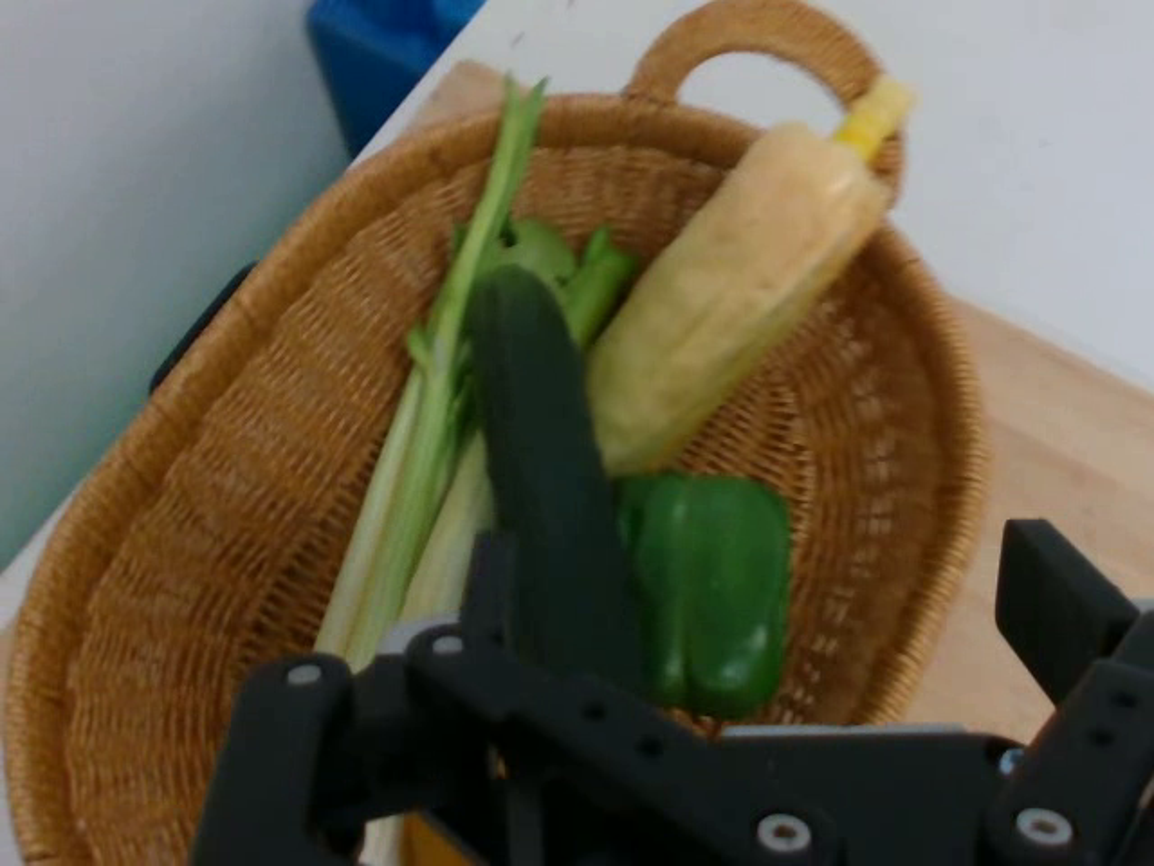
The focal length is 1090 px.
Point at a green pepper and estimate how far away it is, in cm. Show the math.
Location: (707, 540)
Edges: (704, 477), (704, 713)
Span in pixels = 713 - 477 = 236 px
Actual span: about 7.8 cm
Distance from the camera = focal length * actual span / span in pixels = 1090 * 7.8 / 236 = 36.0 cm
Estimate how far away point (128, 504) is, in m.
0.374
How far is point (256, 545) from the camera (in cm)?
42.0
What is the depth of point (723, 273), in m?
0.369
